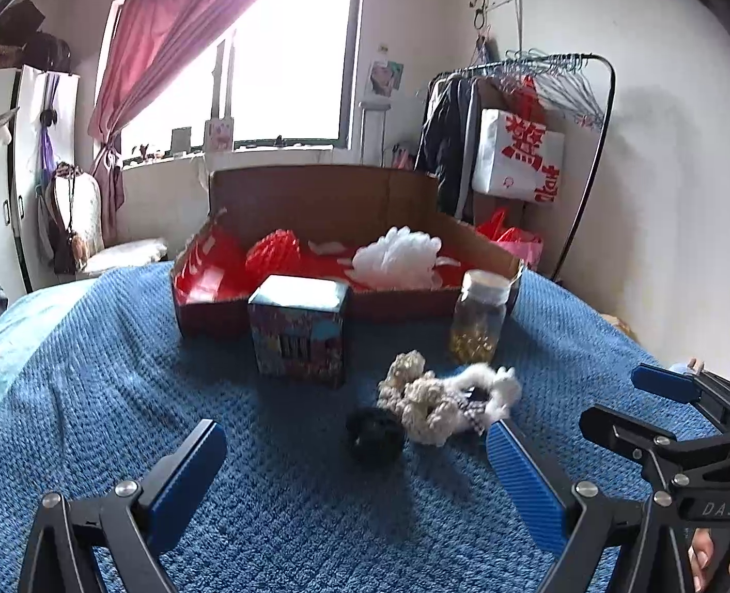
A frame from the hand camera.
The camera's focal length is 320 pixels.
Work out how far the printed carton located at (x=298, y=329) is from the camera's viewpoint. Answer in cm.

21.1 cm

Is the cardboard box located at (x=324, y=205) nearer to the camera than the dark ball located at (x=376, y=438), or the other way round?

the dark ball

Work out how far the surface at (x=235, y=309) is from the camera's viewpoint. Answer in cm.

25.7 cm

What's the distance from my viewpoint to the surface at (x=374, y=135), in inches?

71.9 in

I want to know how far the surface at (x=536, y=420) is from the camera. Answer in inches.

8.0 in

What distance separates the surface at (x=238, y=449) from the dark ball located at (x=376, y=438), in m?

0.085 m

